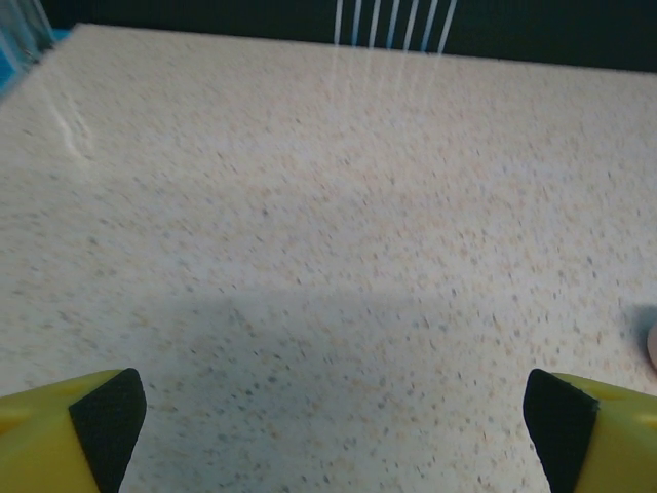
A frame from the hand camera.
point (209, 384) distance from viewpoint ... 18.8 centimeters
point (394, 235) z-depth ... 25.6 centimeters
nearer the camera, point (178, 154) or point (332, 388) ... point (332, 388)
